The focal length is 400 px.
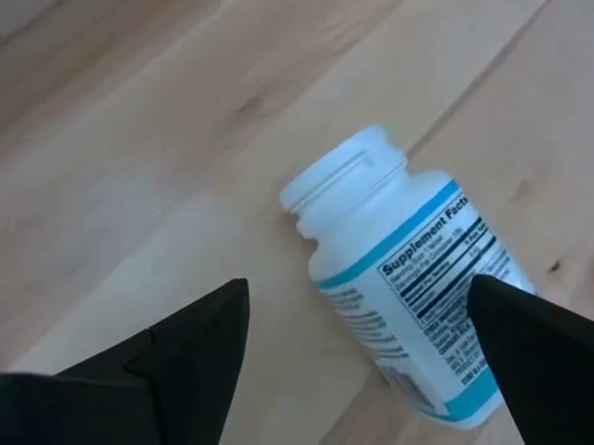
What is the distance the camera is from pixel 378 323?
10.2cm

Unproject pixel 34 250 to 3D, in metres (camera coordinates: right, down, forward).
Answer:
(-0.078, 0.008, 0.124)

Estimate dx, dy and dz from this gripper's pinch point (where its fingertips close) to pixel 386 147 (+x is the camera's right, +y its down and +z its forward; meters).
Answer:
(0.008, -0.041, 0.001)

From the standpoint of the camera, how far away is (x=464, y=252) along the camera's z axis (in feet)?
0.343

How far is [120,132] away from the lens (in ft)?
0.432

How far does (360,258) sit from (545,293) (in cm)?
9.5

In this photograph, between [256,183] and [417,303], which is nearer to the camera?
[417,303]

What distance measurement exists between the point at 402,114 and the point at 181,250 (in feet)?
0.305

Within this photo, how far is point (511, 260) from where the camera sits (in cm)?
11.1

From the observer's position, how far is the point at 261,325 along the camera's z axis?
13.1 cm

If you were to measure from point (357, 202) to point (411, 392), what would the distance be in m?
0.054

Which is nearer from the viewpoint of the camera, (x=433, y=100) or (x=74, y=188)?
(x=74, y=188)

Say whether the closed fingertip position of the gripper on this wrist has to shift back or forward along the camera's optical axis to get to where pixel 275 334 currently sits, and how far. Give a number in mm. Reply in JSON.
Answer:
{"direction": "forward", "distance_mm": 23}

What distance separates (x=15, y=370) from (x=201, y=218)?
6.8cm

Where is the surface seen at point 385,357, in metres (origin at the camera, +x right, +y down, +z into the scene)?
(0.024, 0.037, 0.107)

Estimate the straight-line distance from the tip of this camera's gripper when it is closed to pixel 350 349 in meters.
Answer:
0.034

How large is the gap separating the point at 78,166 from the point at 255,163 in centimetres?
5.5

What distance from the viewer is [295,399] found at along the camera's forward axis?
12.9 cm

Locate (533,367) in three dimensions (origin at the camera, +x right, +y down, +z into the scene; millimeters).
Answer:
(47, 29, 76)

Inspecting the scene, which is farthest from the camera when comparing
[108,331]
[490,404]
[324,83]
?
[324,83]

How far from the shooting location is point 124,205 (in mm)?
129

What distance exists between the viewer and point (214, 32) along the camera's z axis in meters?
0.141

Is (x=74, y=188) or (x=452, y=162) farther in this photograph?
(x=452, y=162)

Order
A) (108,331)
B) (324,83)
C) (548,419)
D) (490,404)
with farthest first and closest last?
(324,83), (108,331), (490,404), (548,419)

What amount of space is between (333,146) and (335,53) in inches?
1.40

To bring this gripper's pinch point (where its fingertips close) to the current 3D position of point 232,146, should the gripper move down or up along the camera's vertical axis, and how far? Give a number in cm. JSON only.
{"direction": "up", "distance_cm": 4.6}

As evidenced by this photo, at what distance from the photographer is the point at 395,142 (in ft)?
0.480
